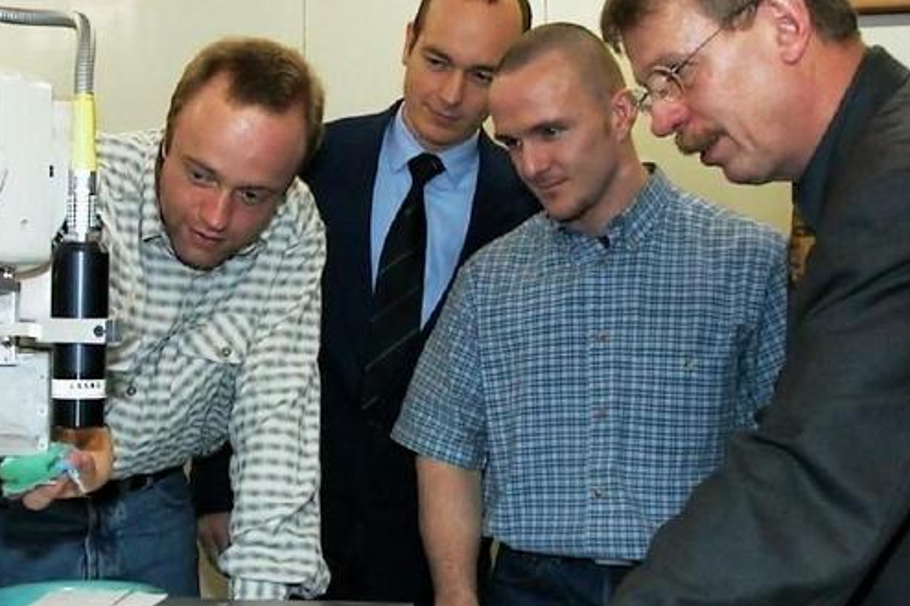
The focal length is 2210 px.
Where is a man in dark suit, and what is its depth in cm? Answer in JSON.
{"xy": [354, 268], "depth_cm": 360.2}
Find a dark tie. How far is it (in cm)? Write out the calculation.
Pixel: (398, 297)
Edges: (376, 413), (424, 153)
Apparent size = √((424 − 376)² + (413 − 153)²) = 264 px
Real size ≈ 42.5 cm
Distance = focal length × real size ÷ apparent size = 2210 × 42.5 ÷ 264 = 355.8 cm
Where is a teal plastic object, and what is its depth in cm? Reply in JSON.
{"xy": [39, 590], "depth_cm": 270.6}
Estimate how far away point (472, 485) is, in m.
3.195
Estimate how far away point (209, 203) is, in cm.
290.6
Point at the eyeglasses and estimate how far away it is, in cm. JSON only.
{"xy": [673, 74], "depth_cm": 240.9}
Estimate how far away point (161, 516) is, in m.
3.047
